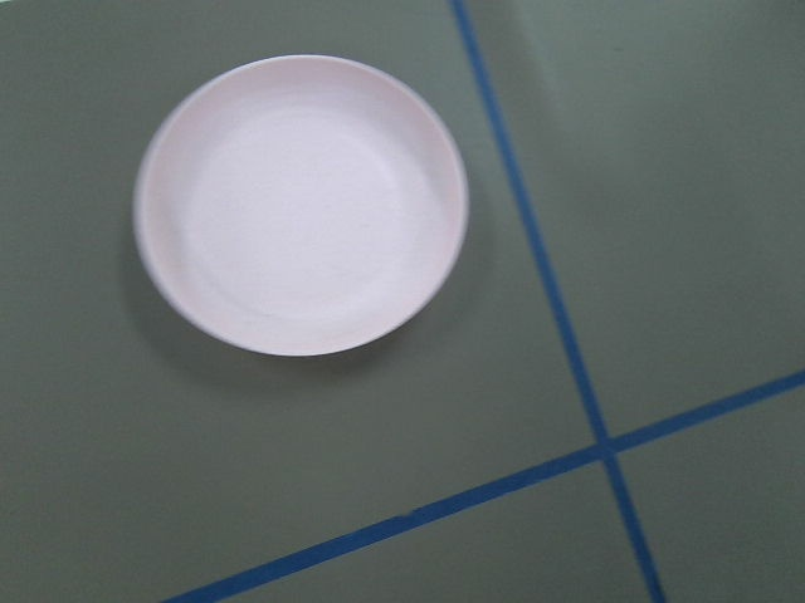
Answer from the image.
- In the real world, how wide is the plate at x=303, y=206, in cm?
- The plate at x=303, y=206: about 20.2 cm.
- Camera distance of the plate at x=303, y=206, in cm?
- The plate at x=303, y=206 sits about 37.6 cm away.
